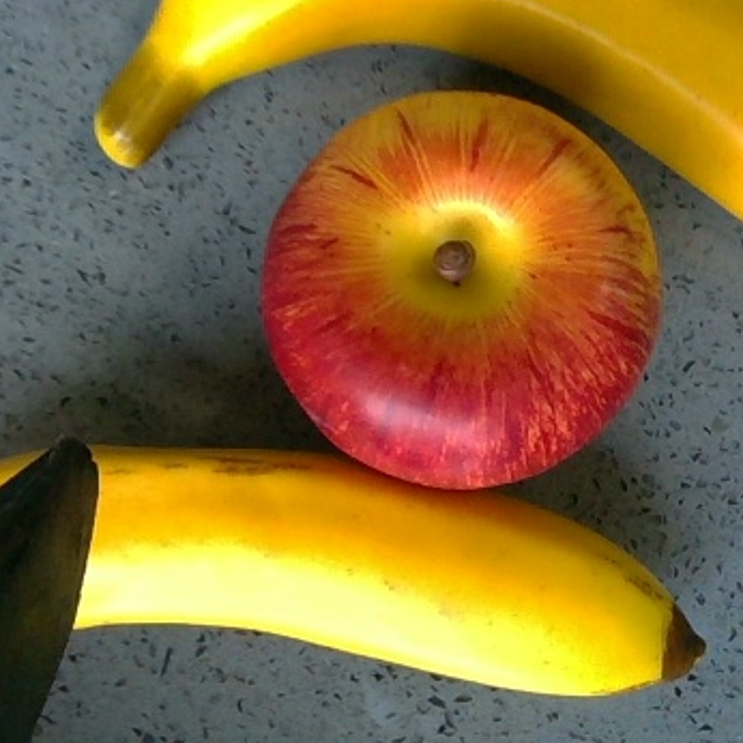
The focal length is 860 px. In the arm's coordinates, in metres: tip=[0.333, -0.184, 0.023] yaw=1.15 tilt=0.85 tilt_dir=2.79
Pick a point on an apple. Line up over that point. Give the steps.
Apple: at (460, 265)
Where the gripper would land: (423, 510)
Gap right in the picture ≈ 0.006 m
Gap up in the picture ≈ 0.036 m
Picture right, in the arm's axes = (cos(yaw), sin(yaw)) = (cos(1.15), sin(1.15)) = (0.408, 0.913)
Picture up, in the arm's axes = (-sin(yaw), cos(yaw)) = (-0.913, 0.408)
Move = gap right · picture right + gap up · picture up = 0.006 · (0.408, 0.913) + 0.036 · (-0.913, 0.408) = (-0.030, 0.020) m
Target = tip + move = (0.333, -0.184) + (-0.030, 0.020) = (0.303, -0.164) m
Distance to move = √((-0.030)² + 0.020²) = 0.036 m
Lined up before moving (within 0.02 m)? 0.036 ≥ 0.02, so no
